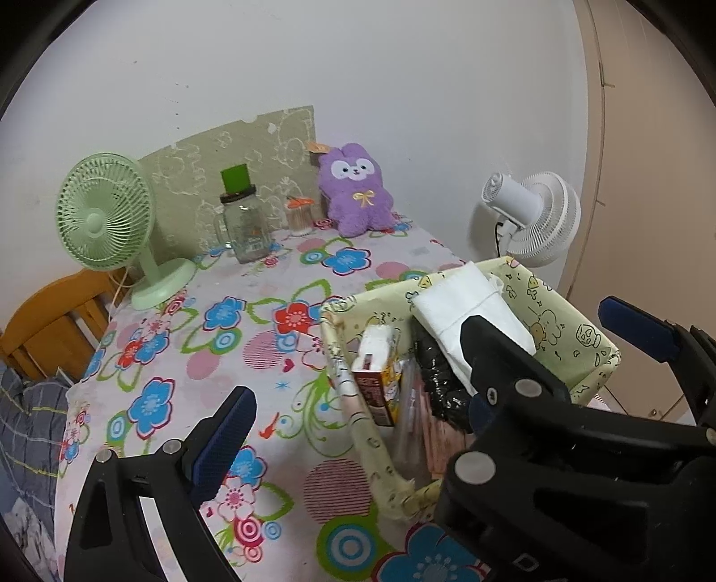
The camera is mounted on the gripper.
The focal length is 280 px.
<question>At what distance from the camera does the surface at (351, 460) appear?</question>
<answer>Approximately 20.9 cm.</answer>
